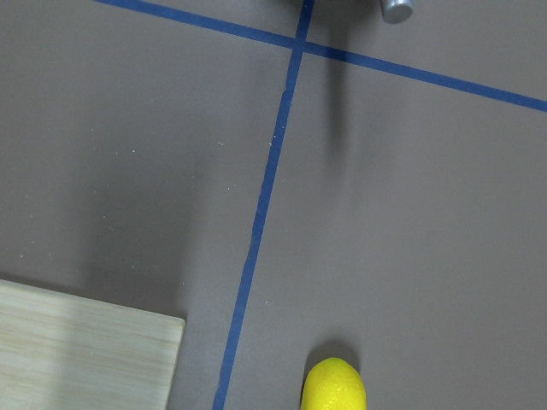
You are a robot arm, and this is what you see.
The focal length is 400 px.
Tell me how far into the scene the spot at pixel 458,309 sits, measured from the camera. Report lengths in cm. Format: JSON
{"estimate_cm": 37.3}
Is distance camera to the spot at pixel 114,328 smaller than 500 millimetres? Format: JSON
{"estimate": true}
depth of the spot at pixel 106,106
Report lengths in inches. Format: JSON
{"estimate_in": 13.9}
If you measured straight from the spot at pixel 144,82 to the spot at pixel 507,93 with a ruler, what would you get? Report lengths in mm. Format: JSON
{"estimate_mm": 339}
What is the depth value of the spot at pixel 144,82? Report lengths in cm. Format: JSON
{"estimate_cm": 35.5}
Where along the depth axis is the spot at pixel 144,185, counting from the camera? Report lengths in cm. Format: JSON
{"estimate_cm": 35.5}
